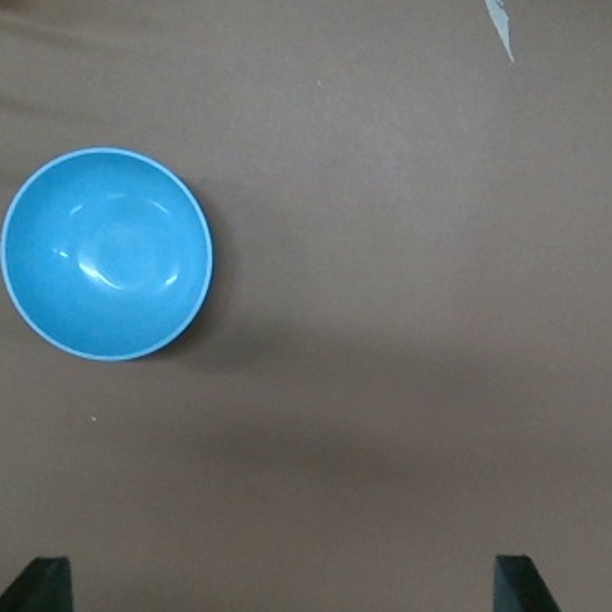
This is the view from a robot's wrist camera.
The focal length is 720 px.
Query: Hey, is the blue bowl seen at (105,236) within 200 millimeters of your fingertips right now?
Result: no
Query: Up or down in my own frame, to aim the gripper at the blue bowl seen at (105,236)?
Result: up
